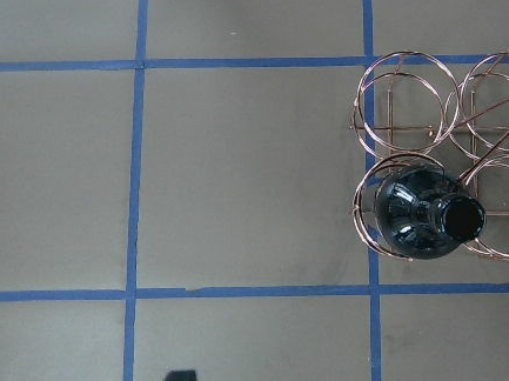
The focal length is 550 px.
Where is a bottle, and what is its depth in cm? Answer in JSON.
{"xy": [436, 198], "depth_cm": 33.2}
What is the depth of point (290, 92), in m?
0.576
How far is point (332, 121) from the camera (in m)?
0.572
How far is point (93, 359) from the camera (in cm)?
54.2
